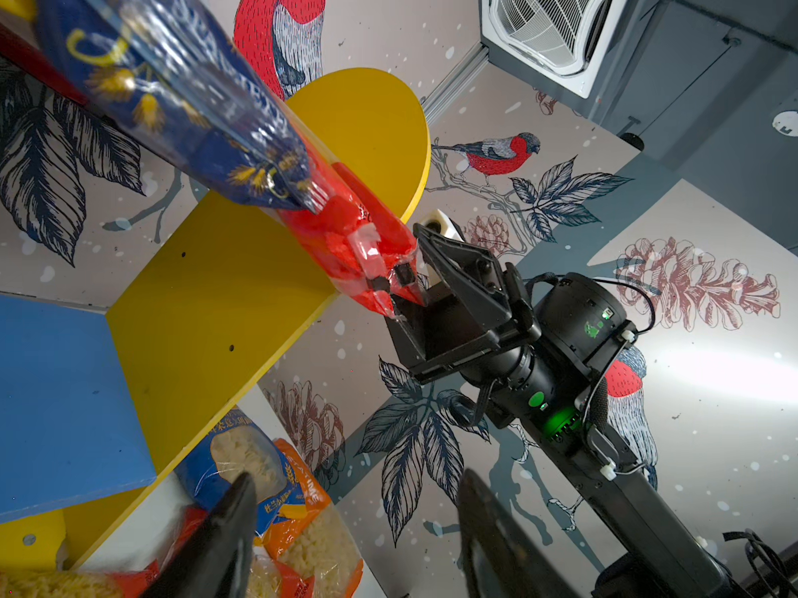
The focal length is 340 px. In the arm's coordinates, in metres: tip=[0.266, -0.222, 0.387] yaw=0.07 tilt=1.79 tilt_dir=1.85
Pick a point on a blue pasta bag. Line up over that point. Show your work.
Blue pasta bag: at (149, 55)
Going straight down, the gripper lands: below the image
Gap right in the image ≈ -0.098 m
Gap up in the image ≈ -0.008 m, after correcting for the viewing angle (in raw pixels, the point is above the landing spot)
Image right, in the arm's axes = (cos(yaw), sin(yaw)) = (cos(0.07), sin(0.07)) = (0.998, 0.070)
Image up, in the arm's axes = (-sin(yaw), cos(yaw)) = (-0.070, 0.998)
Move = gap right * image right + gap up * image up = -0.098 * (0.998, 0.070) + (-0.008) * (-0.070, 0.998) = (-0.097, -0.015) m
Goal = tip + move = (0.266, -0.222) + (-0.097, -0.015) = (0.169, -0.237) m
Length of the move = sqrt((-0.097)^2 + (-0.015)^2) = 0.098 m
Lined up before the move (within 0.02 m)? 0.098 >= 0.02, so no
